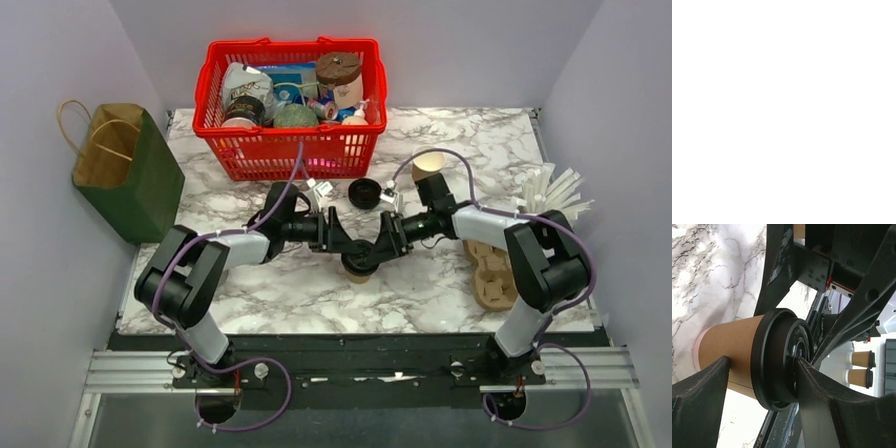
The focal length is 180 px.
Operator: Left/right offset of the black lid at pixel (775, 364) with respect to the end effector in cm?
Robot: 1.1cm right, roughly.
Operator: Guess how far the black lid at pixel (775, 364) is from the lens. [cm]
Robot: Roughly 12.7cm.
